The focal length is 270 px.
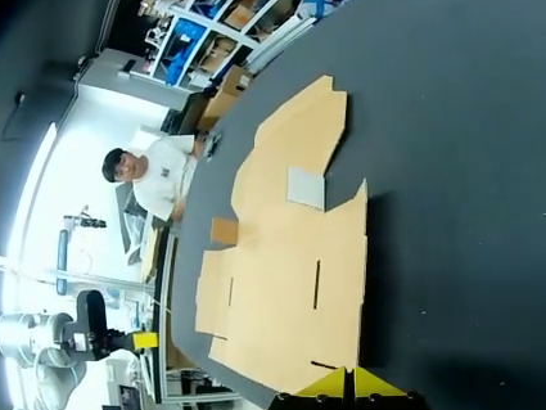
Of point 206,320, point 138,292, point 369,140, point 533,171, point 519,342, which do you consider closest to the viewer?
point 519,342

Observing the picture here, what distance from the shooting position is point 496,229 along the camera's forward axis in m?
0.118

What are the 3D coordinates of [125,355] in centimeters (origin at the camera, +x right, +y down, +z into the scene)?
(-179.1, 148.4, 238.4)

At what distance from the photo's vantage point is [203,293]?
0.421 meters

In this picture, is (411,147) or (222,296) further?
(222,296)

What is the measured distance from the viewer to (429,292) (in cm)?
14.2

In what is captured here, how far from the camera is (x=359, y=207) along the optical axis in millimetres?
214

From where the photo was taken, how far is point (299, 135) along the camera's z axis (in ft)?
1.151

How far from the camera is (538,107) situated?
0.356 feet

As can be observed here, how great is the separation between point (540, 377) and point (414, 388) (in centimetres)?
8.3

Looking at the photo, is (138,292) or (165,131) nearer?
(138,292)

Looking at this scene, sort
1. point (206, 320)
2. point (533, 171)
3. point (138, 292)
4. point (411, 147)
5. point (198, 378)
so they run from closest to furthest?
point (533, 171), point (411, 147), point (206, 320), point (138, 292), point (198, 378)

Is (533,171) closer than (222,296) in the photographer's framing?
Yes

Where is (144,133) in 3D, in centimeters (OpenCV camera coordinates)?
(-160.7, -93.6, 299.2)

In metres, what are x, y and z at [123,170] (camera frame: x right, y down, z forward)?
(-0.873, -0.242, 1.397)

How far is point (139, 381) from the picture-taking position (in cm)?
198.6

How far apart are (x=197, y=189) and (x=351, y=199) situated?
633 mm

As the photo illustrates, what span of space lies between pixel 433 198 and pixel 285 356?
0.656 feet

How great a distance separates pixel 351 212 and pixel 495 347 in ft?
0.509

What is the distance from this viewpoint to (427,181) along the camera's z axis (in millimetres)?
172

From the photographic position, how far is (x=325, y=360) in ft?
0.628

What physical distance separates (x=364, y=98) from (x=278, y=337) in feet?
0.889

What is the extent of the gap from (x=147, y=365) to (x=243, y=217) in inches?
54.67
